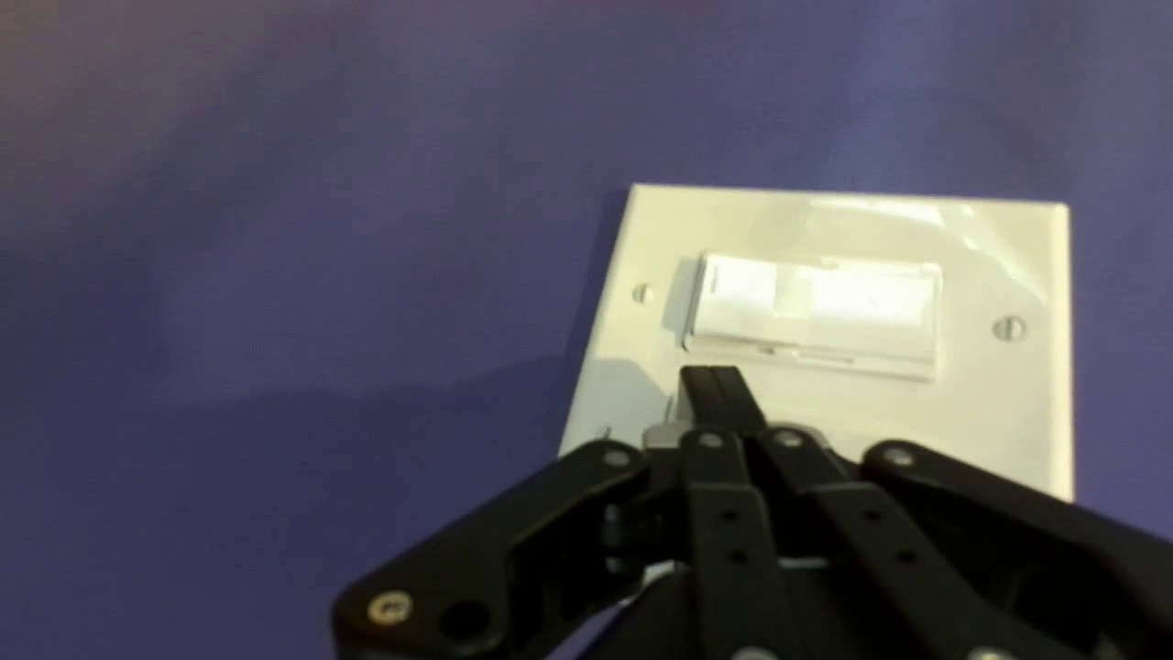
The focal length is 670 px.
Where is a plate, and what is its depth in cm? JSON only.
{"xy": [998, 403], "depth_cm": 16.8}
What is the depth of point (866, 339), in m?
0.180
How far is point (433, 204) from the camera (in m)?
0.248
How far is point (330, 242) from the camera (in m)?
0.251
